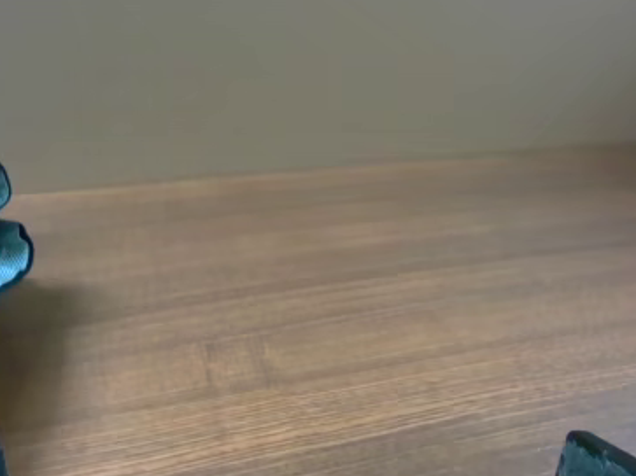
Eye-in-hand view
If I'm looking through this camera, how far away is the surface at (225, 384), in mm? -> 344 millimetres
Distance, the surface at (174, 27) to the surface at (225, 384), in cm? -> 35.9 centimetres
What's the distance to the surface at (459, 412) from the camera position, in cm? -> 33.6 centimetres
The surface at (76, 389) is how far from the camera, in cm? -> 33.3 centimetres
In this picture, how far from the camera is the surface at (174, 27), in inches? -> 21.2 inches
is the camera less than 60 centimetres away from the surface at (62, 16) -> yep
